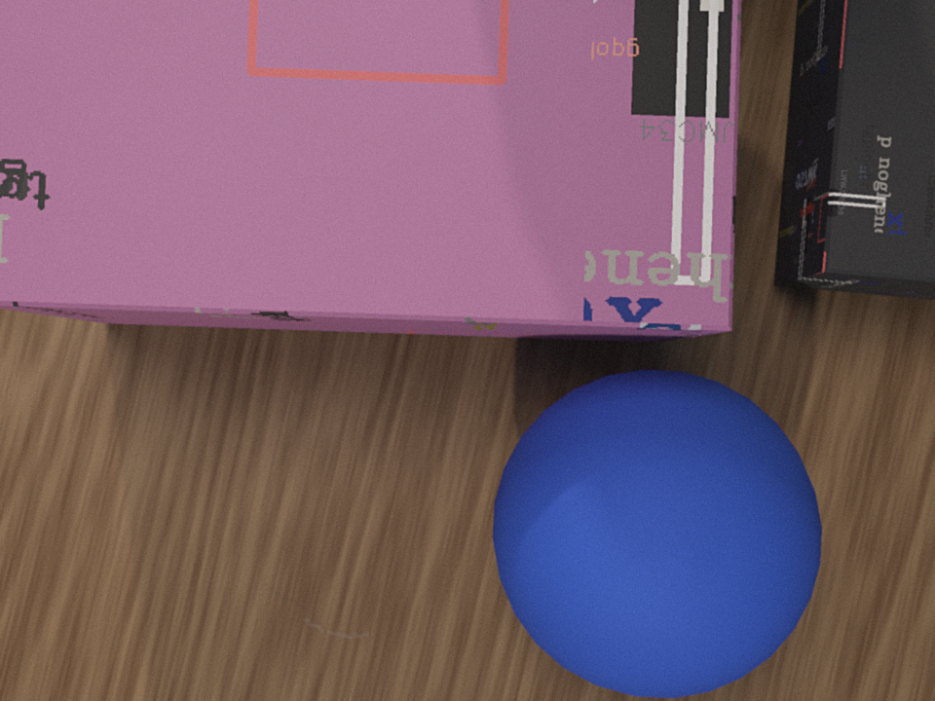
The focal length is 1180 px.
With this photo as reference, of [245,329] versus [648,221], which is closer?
[648,221]

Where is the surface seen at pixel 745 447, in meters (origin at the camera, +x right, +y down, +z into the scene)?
(0.052, 0.018, 0.221)

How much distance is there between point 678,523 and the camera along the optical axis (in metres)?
0.212

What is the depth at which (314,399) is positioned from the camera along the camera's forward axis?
10.96 inches

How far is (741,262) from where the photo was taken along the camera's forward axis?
280 mm

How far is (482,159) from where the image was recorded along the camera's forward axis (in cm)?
20.3

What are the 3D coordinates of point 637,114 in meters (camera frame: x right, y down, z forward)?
(0.029, -0.041, 0.203)

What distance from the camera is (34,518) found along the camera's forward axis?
277 millimetres

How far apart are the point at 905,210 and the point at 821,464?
0.067 metres

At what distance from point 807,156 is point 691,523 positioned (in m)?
0.094

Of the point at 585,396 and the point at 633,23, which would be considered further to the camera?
the point at 585,396

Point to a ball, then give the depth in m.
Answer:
[656, 534], 0.212 m

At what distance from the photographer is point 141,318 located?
9.50 inches

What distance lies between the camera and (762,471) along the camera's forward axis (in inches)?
8.65

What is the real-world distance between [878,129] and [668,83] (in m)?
0.062

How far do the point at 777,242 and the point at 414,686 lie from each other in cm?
13.5

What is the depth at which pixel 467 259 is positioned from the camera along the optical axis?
0.203 meters

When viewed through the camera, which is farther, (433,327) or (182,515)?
(182,515)
